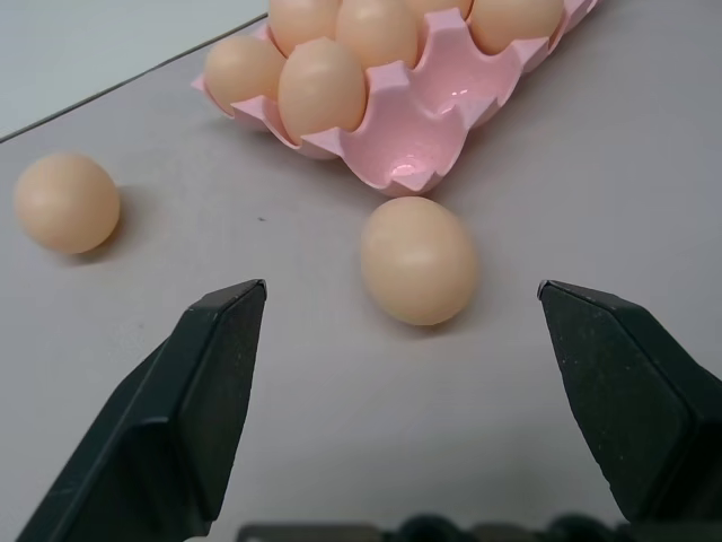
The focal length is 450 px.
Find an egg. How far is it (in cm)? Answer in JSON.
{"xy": [420, 260], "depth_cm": 13.6}
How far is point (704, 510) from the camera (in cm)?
6.0
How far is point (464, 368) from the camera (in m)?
0.14
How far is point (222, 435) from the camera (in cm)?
7.3
